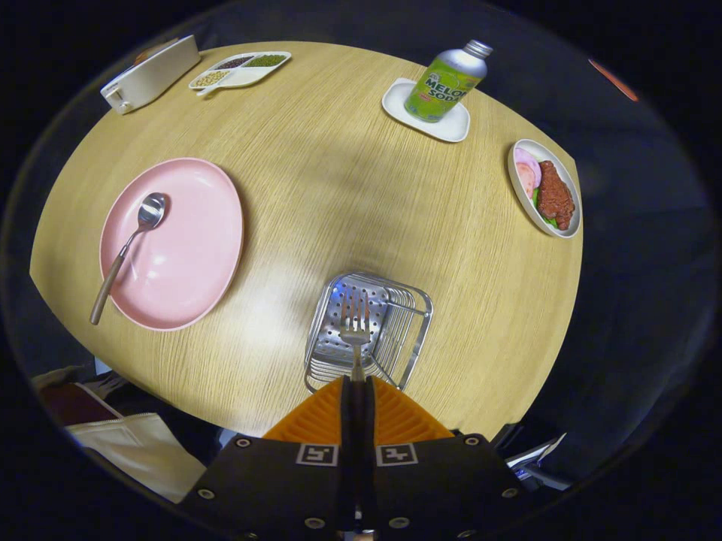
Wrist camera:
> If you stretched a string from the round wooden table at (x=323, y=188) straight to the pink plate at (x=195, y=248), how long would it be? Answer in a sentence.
Measured point to point, the round wooden table at (x=323, y=188) and the pink plate at (x=195, y=248) are 6.4 inches apart.
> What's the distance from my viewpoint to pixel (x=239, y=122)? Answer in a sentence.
The distance between the lens and pixel (x=239, y=122) is 9.4 inches.
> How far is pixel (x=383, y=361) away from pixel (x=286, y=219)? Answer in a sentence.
In the real scene, pixel (x=383, y=361) and pixel (x=286, y=219) are separated by 8.3 inches, point to point.
